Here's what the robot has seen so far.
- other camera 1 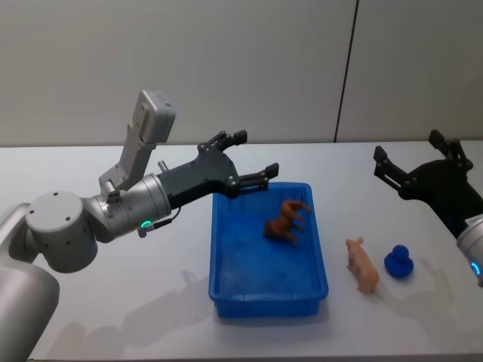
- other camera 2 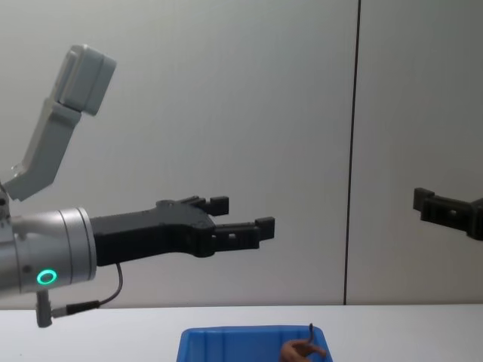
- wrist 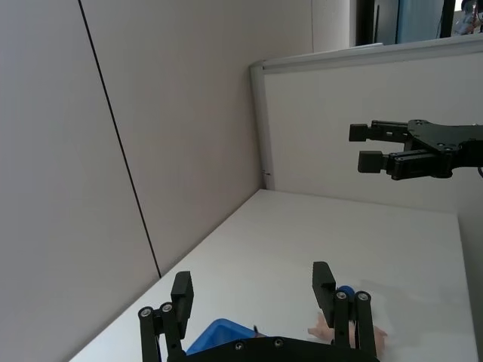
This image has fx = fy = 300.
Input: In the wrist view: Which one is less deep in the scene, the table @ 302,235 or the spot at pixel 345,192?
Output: The table @ 302,235.
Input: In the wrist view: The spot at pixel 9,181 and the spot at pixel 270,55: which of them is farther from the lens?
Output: The spot at pixel 270,55.
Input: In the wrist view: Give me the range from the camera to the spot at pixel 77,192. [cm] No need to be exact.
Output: About 41 cm.
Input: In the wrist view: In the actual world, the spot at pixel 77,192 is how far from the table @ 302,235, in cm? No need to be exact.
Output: About 44 cm.
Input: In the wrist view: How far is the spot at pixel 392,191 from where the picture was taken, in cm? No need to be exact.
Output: About 69 cm.
